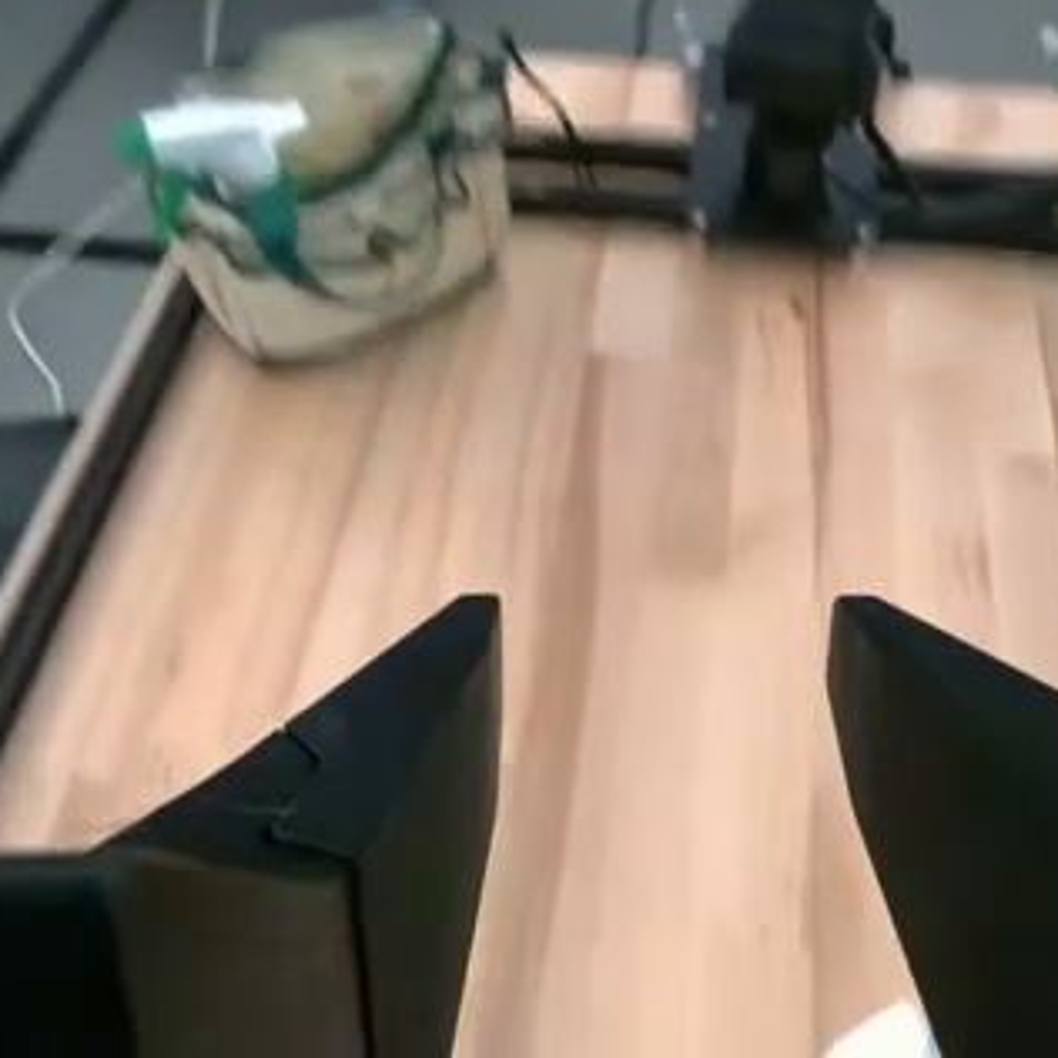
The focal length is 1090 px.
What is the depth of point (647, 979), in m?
0.461
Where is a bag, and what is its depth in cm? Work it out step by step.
Location: (339, 256)
Edges: (178, 257), (505, 104)
Size in the image = √((505 − 178)² + (257 − 104)²) = 361 px
Actual size ≈ 20.7 cm
Distance from the camera = focal length × actual size ÷ size in the image = 1090 × 20.7 ÷ 361 = 62.5 cm
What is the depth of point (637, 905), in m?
0.479
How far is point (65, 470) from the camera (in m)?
0.610
